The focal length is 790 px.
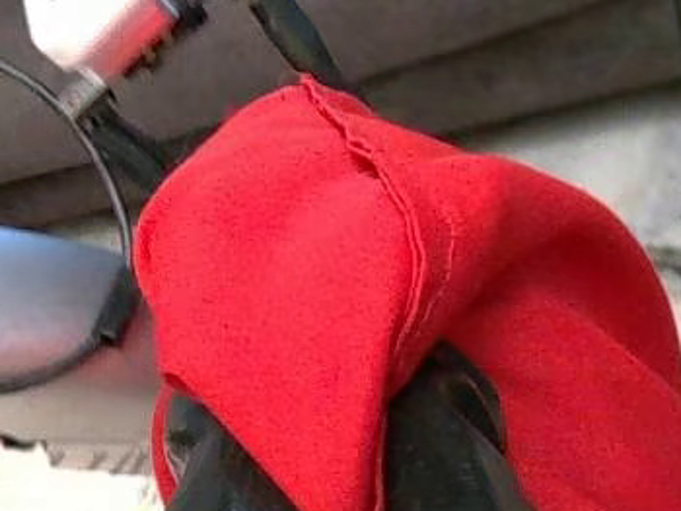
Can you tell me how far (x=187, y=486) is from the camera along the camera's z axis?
0.197 feet

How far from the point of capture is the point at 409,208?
0.079 meters

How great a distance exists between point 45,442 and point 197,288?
269mm

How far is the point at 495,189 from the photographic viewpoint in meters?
0.098

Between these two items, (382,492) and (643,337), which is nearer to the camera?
(382,492)

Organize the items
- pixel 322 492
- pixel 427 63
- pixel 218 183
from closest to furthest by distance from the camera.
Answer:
pixel 322 492, pixel 218 183, pixel 427 63

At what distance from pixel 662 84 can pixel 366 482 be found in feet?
3.225

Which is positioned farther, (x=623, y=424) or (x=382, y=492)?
(x=623, y=424)

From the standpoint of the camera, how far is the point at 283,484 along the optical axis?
0.059 metres

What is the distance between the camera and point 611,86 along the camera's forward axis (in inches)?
37.88

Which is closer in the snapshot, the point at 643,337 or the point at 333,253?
the point at 333,253

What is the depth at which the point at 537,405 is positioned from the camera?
109 mm

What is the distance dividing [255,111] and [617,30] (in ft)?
2.868

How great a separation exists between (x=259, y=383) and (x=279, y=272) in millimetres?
14

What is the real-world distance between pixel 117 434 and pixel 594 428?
0.827 feet

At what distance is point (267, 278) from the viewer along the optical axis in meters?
0.076

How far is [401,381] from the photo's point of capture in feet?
0.232

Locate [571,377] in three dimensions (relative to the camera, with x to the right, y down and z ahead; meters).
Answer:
(0.032, 0.018, 0.114)

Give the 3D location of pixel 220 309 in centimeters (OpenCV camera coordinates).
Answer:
(-1.2, 0.5, 7.4)

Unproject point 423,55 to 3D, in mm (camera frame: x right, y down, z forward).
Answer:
(91, -230, 951)

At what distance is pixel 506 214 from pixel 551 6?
2.770ft

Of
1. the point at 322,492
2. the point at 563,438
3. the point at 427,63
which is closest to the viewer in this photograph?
the point at 322,492

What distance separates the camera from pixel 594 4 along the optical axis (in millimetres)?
888
